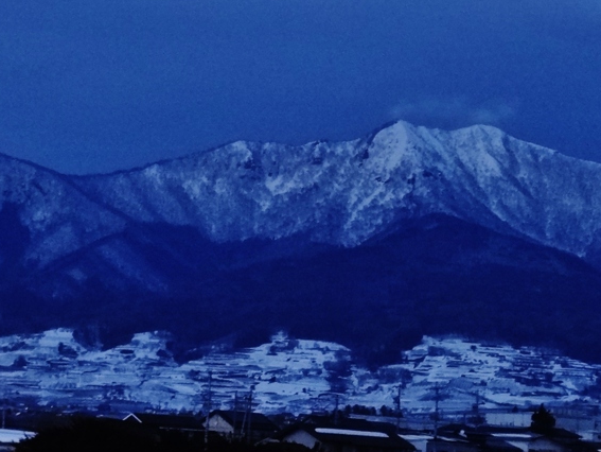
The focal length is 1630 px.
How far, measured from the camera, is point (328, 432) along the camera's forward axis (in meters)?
77.6

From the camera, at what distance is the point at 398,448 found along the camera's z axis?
7683 cm

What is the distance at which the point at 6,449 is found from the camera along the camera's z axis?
58.8m

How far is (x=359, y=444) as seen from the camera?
75856mm

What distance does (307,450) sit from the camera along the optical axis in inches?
2573

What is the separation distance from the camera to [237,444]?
62.7 meters
